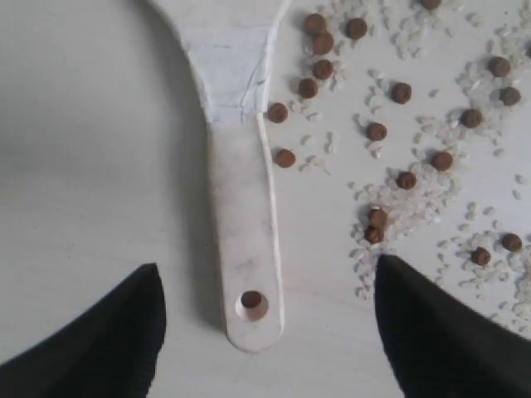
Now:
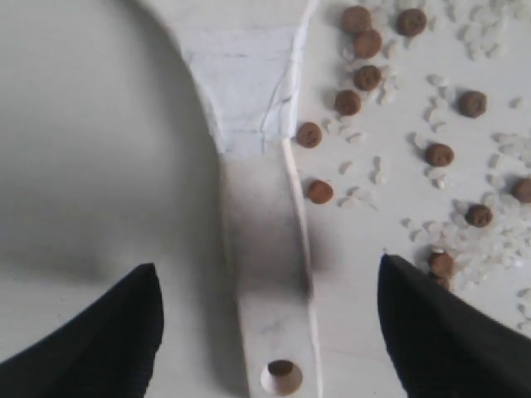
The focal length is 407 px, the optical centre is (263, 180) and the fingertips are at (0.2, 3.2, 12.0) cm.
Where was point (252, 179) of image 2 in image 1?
[233, 144]
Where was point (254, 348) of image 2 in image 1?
[230, 281]
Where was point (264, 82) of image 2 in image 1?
[244, 68]
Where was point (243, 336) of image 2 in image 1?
[222, 271]
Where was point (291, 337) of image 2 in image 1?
[260, 272]
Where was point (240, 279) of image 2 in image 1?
[221, 224]
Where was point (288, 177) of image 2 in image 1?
[261, 143]
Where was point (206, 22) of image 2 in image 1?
[201, 20]
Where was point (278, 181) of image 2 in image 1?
[253, 145]
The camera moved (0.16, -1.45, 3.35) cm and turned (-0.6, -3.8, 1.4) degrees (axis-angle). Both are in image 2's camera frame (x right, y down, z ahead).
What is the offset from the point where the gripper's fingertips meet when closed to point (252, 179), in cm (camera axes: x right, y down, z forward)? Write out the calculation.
In image 1: (233, 144)
Lens distortion: small
Corrected for the turn = (233, 144) rotated by (0.6, 3.8, -1.4) degrees = (259, 140)
Parallax in y = 140 - 179 = -39 px
Pixels from centre = 140 - 180 = -40 px
Depth = (focal length * move down - pixels from centre * move ahead) / parallax = (407 * (-1.45) - (-40) * 3.35) / (-39) = (-590.15 - (-134)) / (-39) = -456.15 / (-39) = 11.7 cm
Right of the camera = (x - centre x) * depth / focal length = (252 - 263) * 11.7 / 407 = -0.3 cm
Down from the camera = (y - centre y) * depth / focal length = (179 - 180) * 11.7 / 407 = 0.0 cm
From the fingertips = (right, down, depth) - fingertips = (-0.3, 0.0, 11.7) - (0.2, 3.2, 12.0) = (-0.5, -3.2, -0.3) cm
Would closing now pinch that exact spot? no
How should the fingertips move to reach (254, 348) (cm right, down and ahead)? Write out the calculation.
In image 1: (230, 281)
Lens distortion: small
Corrected for the turn = (230, 281) rotated by (0.6, 3.8, -1.4) degrees = (260, 277)
Parallax in y = 277 - 348 = -71 px
Pixels from centre = 277 - 180 = 97 px
Depth = (focal length * move down - pixels from centre * move ahead) / parallax = (407 * (-1.45) - 97 * 3.35) / (-71) = (-590.15 - 324.95) / (-71) = -915.1 / (-71) = 12.9 cm
Right of the camera = (x - centre x) * depth / focal length = (254 - 263) * 12.9 / 407 = -0.3 cm
Down from the camera = (y - centre y) * depth / focal length = (348 - 180) * 12.9 / 407 = 5.3 cm
From the fingertips = (right, down, depth) - fingertips = (-0.3, 5.3, 12.9) - (0.2, 3.2, 12.0) = (-0.5, 2.1, 0.9) cm
Would closing now pinch that exact spot? no
